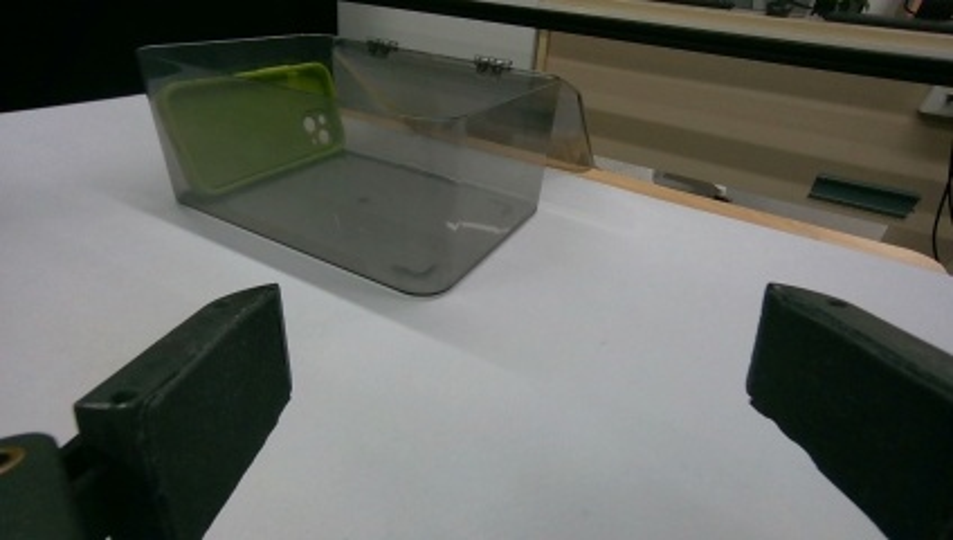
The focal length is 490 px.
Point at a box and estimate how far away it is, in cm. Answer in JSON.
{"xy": [356, 147], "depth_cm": 24.1}
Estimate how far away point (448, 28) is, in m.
1.523
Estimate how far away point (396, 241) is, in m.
0.257
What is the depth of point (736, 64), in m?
1.206
